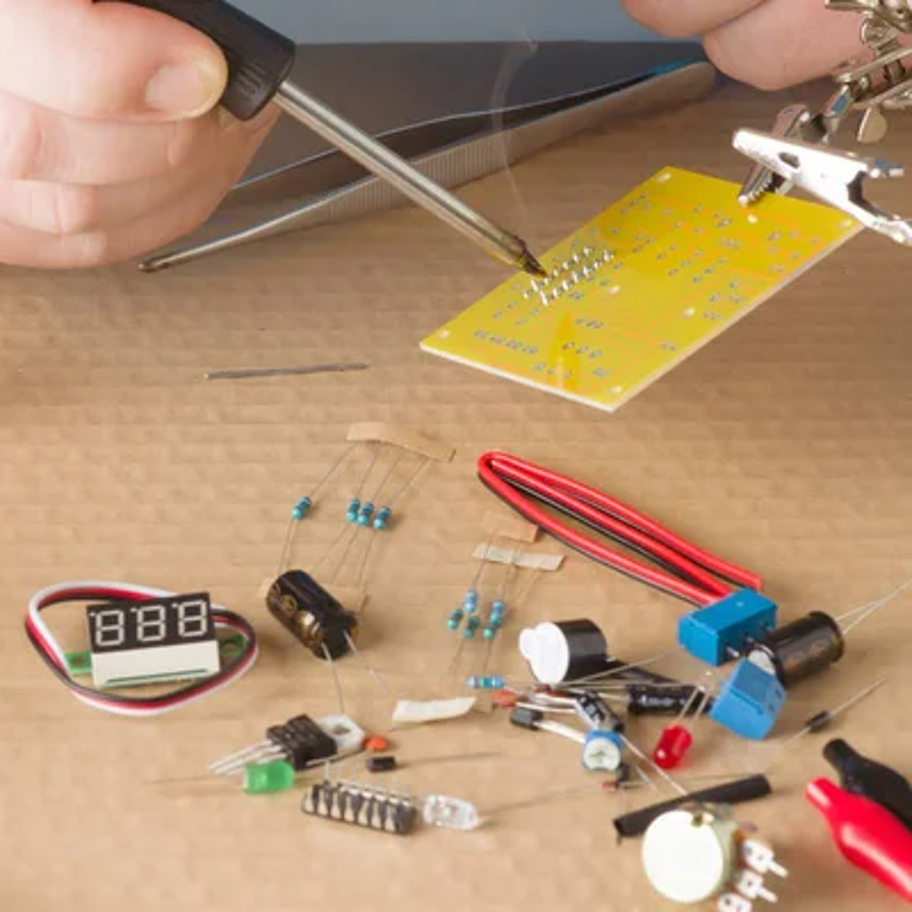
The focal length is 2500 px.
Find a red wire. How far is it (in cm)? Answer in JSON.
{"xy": [614, 525], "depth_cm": 43.0}
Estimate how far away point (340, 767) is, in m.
0.390
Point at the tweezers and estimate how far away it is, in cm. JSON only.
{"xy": [443, 153], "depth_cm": 50.6}
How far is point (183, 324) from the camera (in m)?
0.479
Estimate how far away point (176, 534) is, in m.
0.431
